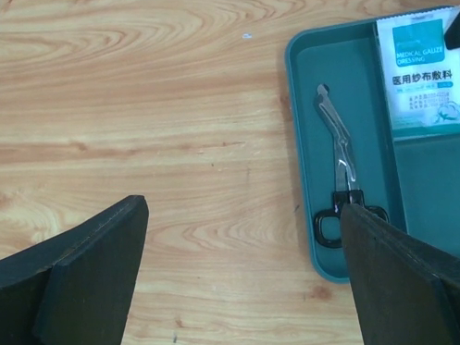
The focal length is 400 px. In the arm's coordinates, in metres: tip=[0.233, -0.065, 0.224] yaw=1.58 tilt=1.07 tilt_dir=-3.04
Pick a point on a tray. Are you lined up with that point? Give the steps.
Tray: at (442, 195)
Spot straight below the gripper: (287, 226)
Error right in the picture ≈ 0.130 m
Error up in the picture ≈ 0.027 m
Picture right, in the arm's axes = (cos(yaw), sin(yaw)) = (cos(1.58), sin(1.58)) = (-0.009, 1.000)
Picture up, in the arm's axes = (-sin(yaw), cos(yaw)) = (-1.000, -0.009)
Move = error right × picture right + error up × picture up = 0.130 × (-0.009, 1.000) + 0.027 × (-1.000, -0.009) = (-0.028, 0.130) m
Goal = tip + move = (0.233, -0.065) + (-0.028, 0.130) = (0.205, 0.065) m
Length of the move = √((-0.028)² + 0.130²) = 0.133 m
Lined up (within 0.02 m)? 0.133 ≥ 0.02, so no
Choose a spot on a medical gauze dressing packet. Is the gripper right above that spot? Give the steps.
Medical gauze dressing packet: at (423, 67)
Spot straight below the gripper: (287, 226)
Error right in the picture ≈ 0.113 m
Error up in the picture ≈ 0.127 m
Picture right, in the arm's axes = (cos(yaw), sin(yaw)) = (cos(1.58), sin(1.58)) = (-0.009, 1.000)
Picture up, in the arm's axes = (-sin(yaw), cos(yaw)) = (-1.000, -0.009)
Move = error right × picture right + error up × picture up = 0.113 × (-0.009, 1.000) + 0.127 × (-1.000, -0.009) = (-0.128, 0.112) m
Goal = tip + move = (0.233, -0.065) + (-0.128, 0.112) = (0.105, 0.047) m
Length of the move = √((-0.128)² + 0.112²) = 0.170 m
Lined up (within 0.02 m)? 0.170 ≥ 0.02, so no
